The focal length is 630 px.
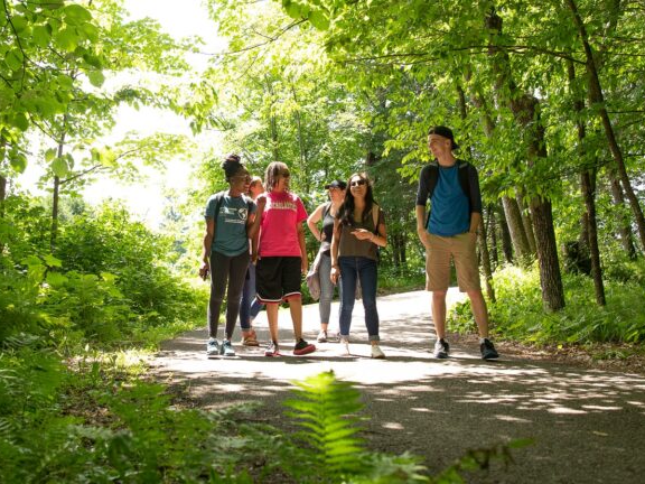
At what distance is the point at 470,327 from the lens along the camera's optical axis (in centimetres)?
1135

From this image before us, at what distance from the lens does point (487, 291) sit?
12.8m

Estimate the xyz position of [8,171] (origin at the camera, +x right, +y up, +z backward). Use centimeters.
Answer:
(-853, 190, -1768)

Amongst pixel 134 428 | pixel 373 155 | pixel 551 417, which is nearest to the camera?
pixel 134 428

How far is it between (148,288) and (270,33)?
7617mm

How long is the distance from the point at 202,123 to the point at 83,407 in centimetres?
284

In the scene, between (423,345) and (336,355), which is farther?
(423,345)

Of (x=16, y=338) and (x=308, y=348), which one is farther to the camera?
(x=308, y=348)

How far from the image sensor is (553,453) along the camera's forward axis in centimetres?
327

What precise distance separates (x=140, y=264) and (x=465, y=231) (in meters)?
11.5

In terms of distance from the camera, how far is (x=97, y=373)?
5.17m

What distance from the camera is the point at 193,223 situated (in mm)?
33881

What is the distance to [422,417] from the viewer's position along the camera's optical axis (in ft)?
13.6

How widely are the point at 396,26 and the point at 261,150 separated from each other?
2686 centimetres

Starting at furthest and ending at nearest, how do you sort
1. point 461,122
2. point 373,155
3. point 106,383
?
point 373,155 → point 461,122 → point 106,383

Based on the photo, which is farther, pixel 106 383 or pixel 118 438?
pixel 106 383

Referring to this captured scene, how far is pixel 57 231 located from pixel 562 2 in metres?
12.3

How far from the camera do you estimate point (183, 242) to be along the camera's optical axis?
99.5 ft

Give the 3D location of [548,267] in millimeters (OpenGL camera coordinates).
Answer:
(3702, -413, -10227)

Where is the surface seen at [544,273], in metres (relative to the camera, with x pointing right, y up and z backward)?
(3.66, -0.53, -10.28)

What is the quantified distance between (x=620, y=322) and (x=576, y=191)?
12.2 metres

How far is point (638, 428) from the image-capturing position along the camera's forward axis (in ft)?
12.2

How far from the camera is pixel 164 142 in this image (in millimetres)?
19466
